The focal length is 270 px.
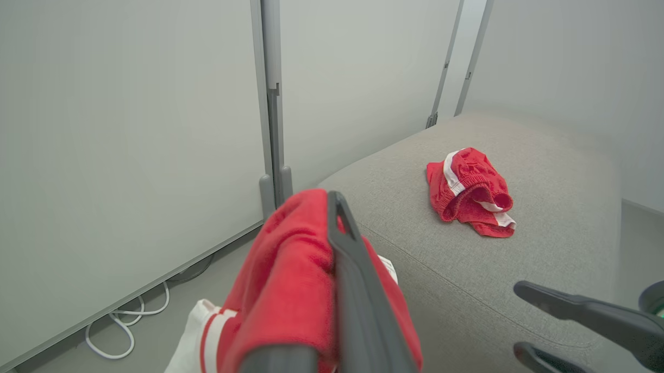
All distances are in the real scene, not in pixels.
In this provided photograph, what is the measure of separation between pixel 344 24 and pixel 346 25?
0.034 feet

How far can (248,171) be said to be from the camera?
742 mm

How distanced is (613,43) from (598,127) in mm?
304

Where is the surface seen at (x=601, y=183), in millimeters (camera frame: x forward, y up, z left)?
(613, 8, -656)

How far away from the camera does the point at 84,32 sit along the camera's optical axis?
0.39 metres

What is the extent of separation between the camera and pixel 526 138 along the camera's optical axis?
0.77 meters

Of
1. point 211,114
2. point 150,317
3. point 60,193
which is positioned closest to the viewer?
point 60,193

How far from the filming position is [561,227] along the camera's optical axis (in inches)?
17.80

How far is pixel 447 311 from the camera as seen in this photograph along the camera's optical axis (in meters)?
0.38

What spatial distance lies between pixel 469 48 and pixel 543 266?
3.837ft

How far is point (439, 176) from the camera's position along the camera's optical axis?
1.630ft

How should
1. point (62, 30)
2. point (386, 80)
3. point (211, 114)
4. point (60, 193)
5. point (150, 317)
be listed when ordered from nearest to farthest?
point (62, 30) → point (60, 193) → point (211, 114) → point (150, 317) → point (386, 80)

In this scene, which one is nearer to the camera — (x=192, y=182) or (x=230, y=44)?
(x=230, y=44)

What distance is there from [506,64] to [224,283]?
1.38 meters

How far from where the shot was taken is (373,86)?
0.99 m

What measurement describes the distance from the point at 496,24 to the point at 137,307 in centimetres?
162.0

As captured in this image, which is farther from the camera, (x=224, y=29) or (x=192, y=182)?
(x=192, y=182)

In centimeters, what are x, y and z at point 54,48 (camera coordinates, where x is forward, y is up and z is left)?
(37.3, 20.9, 41.8)

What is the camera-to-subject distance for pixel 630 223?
977 millimetres

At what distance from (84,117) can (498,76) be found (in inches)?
56.13

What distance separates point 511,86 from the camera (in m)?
1.14

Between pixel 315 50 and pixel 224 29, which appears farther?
pixel 315 50

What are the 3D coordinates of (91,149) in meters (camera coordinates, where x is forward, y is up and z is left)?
(0.459, 0.066, 0.430)
